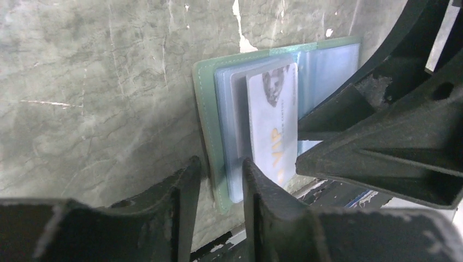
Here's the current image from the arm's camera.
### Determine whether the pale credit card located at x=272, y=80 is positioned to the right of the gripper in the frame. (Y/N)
Y

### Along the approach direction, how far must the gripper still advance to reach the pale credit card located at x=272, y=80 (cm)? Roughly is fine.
3 cm

